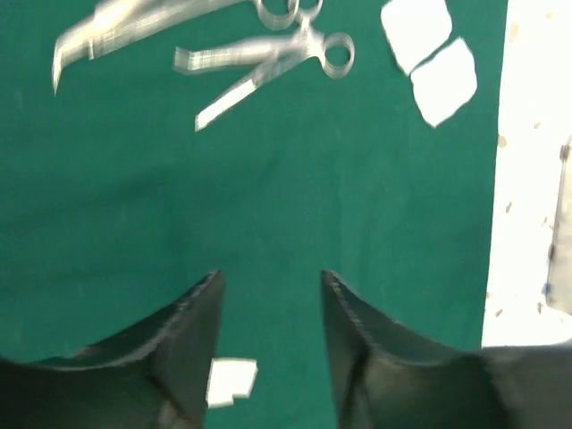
The estimated depth of the spot at (550, 46) from the camera is 0.358 m.
In this image, the depth of the spot at (351, 309) is roughly 0.098 m.
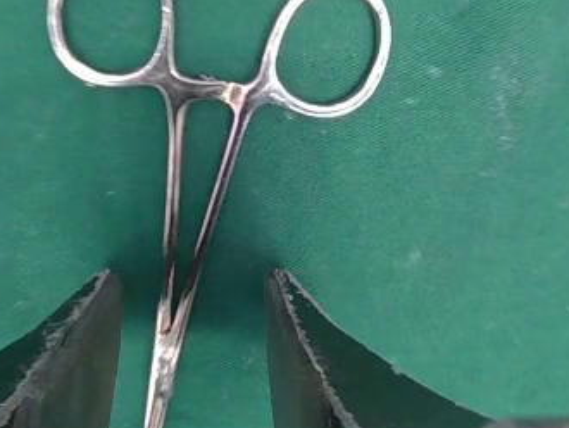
The estimated depth of the spot at (206, 425) from the camera is 0.169 m.
In this image, the depth of the spot at (497, 356) is roughly 0.168 m.
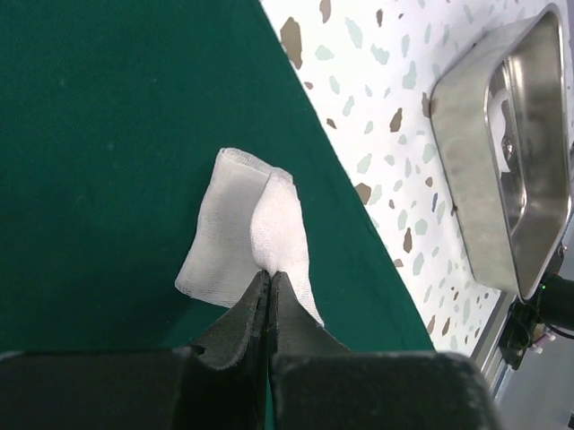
The estimated depth of the spot at (298, 365) from the camera is 0.033 m.
In this image, the depth of the spot at (247, 71) is roughly 0.167 m.
